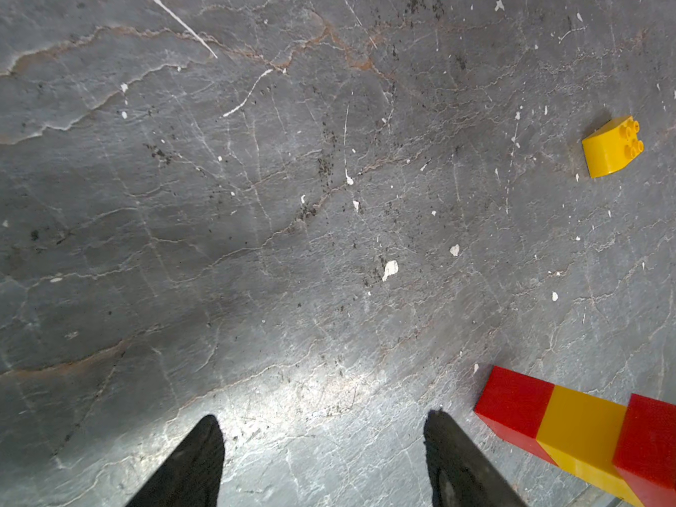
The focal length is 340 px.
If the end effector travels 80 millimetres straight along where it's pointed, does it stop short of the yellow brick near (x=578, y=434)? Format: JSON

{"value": false}

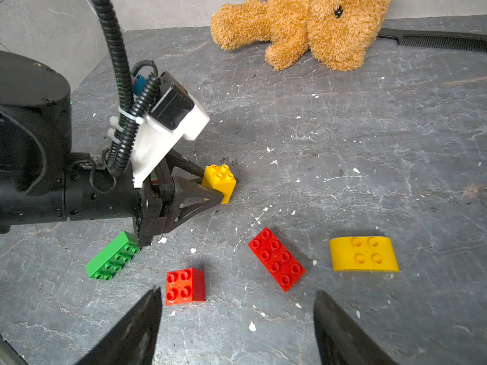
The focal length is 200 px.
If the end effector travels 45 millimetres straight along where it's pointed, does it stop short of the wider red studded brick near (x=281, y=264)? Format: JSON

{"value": true}

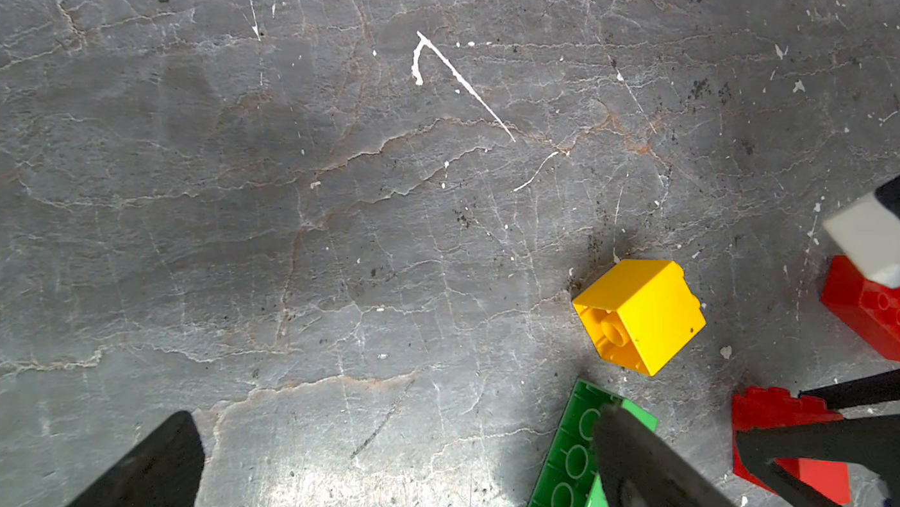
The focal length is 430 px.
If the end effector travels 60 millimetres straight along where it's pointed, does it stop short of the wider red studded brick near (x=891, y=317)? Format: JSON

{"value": true}

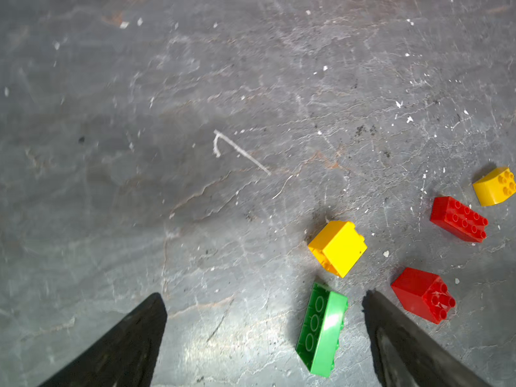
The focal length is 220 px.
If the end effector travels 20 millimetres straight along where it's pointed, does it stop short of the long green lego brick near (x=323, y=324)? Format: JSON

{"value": true}

